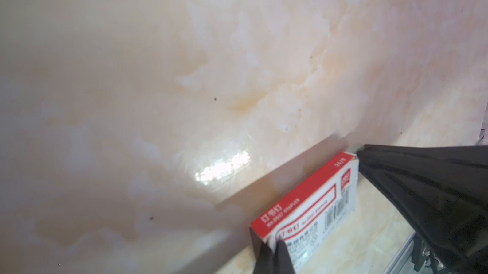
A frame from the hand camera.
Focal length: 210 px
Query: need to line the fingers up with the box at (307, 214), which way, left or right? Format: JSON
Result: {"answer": "right"}
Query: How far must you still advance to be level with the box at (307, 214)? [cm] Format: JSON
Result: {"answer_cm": 1.1}
